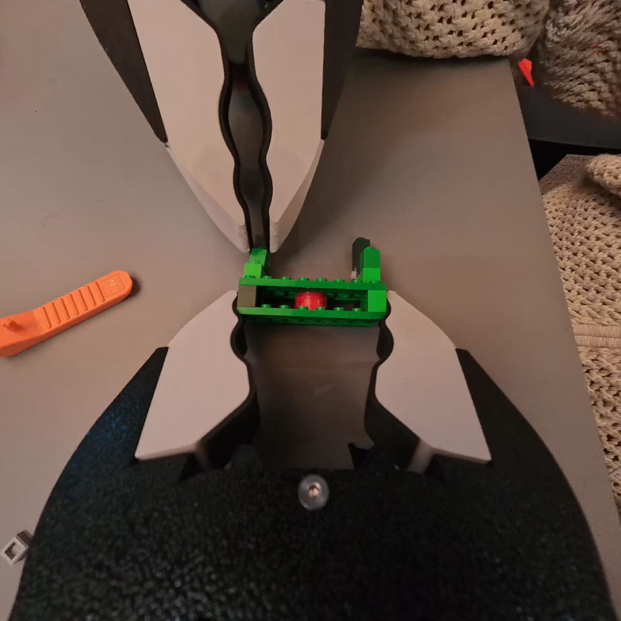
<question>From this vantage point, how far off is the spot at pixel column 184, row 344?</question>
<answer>~90 mm</answer>
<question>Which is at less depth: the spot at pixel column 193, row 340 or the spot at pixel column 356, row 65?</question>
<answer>the spot at pixel column 193, row 340</answer>
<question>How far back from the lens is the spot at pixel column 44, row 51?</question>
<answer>~188 mm</answer>
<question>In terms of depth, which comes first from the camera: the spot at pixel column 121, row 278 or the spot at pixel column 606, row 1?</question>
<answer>the spot at pixel column 121, row 278</answer>
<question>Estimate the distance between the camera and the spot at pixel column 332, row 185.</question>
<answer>~167 mm</answer>
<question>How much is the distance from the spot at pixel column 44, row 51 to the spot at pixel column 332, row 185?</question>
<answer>~233 mm</answer>
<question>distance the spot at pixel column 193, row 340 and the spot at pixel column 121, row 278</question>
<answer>~81 mm</answer>
